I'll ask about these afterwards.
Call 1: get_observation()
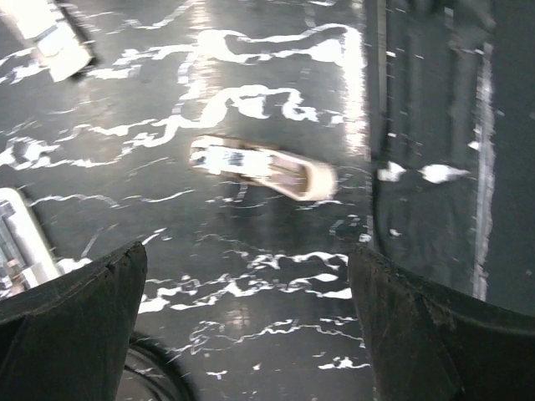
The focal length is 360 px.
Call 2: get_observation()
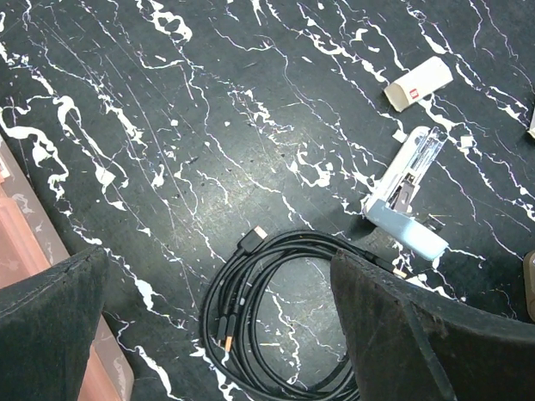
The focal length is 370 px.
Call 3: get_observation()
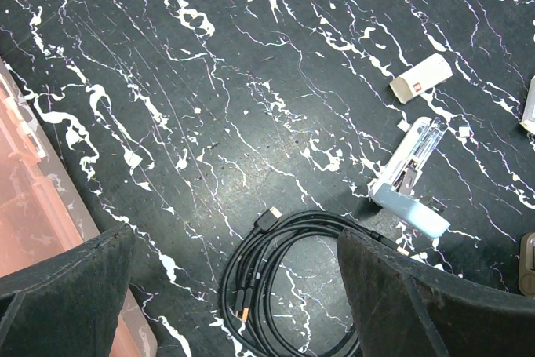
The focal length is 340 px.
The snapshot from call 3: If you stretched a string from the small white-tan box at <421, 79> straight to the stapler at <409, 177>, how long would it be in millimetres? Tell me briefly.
Close to 106 millimetres.
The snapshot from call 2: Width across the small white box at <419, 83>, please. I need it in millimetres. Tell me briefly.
Close to 27 millimetres.
